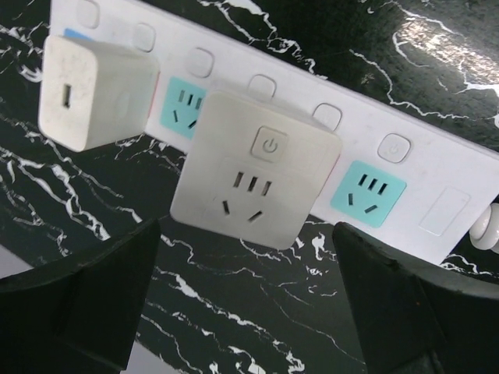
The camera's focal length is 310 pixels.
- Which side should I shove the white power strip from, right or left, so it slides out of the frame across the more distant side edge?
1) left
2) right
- 2
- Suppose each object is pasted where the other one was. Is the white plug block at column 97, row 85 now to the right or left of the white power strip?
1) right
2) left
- 1
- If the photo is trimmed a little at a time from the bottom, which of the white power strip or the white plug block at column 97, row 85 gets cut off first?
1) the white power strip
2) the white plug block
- 1
